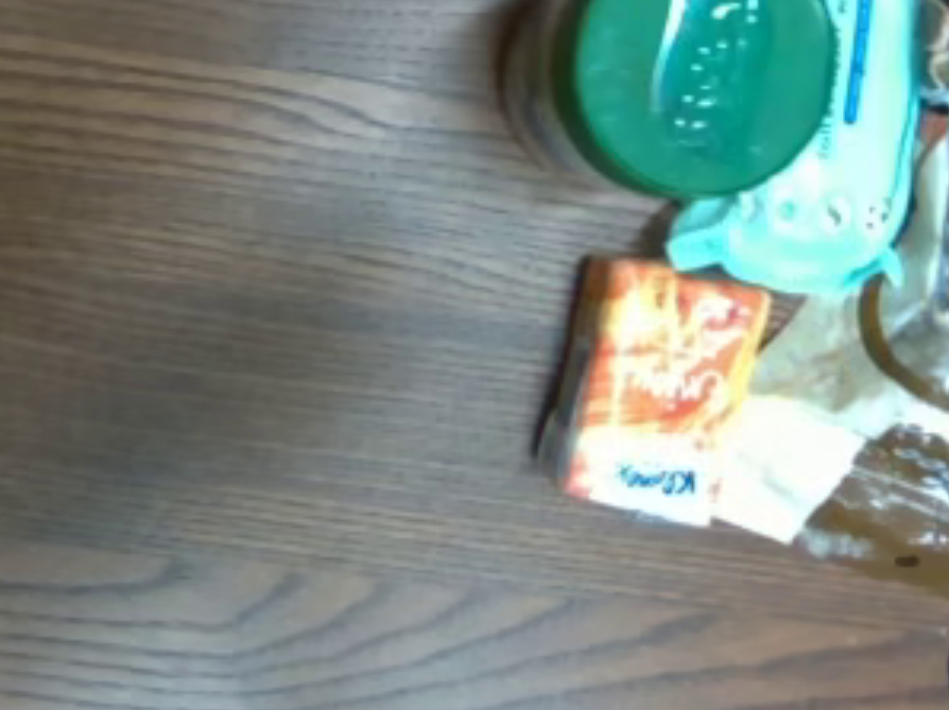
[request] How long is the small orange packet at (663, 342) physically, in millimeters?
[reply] Approx. 75 millimeters.
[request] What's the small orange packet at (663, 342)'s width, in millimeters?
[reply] Approx. 52 millimeters.
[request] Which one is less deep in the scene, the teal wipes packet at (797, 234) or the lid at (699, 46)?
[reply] The lid.
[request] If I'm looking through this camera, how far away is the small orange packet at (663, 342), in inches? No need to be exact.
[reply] Approx. 12 inches.
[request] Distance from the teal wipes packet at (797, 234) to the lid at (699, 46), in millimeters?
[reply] Approx. 97 millimeters.
